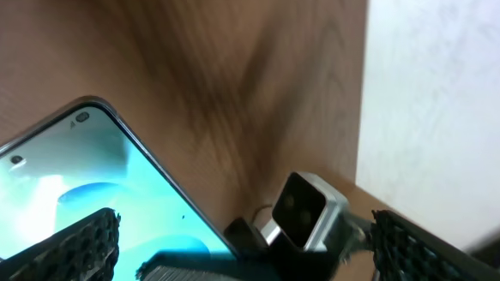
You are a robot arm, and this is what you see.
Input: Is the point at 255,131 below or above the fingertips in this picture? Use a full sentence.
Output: The point at 255,131 appears above the fingertips in the picture.
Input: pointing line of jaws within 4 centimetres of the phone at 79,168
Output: No
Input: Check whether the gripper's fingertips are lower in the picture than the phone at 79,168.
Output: Yes.
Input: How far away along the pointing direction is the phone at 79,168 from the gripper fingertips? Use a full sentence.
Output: Along the gripper's pointing direction, the phone at 79,168 lies ahead of the fingertips by 1.4 centimetres.
